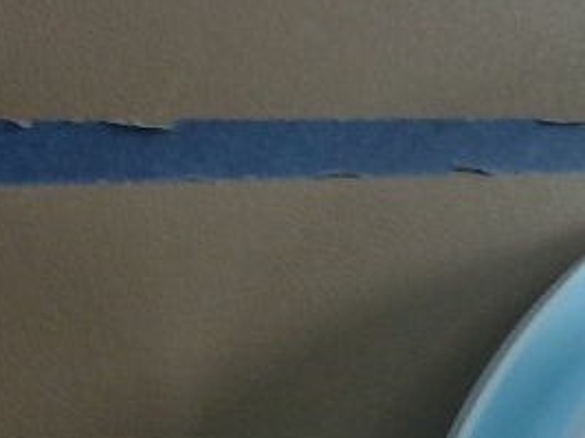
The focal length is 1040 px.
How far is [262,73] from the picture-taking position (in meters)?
0.17

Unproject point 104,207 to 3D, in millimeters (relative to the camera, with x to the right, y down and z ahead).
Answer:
(-28, -2, 161)

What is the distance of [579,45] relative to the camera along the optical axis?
0.581ft

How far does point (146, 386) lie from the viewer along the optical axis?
16.4 cm

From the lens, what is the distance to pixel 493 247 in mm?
176

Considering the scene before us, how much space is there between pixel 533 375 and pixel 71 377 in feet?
0.24

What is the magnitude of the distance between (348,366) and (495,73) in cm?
5.5

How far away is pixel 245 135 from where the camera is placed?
165mm

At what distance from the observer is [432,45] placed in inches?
6.73

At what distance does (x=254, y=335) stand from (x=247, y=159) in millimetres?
28

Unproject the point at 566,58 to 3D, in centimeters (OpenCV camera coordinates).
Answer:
(4.8, -2.8, 17.7)

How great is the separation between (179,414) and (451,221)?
55mm

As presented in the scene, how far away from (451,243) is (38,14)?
0.07 metres

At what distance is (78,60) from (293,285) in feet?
0.16

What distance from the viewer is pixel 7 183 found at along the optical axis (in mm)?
158

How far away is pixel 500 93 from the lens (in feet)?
0.57

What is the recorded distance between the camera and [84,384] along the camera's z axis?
0.16 meters

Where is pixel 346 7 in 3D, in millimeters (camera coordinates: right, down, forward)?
(9, -34, 167)
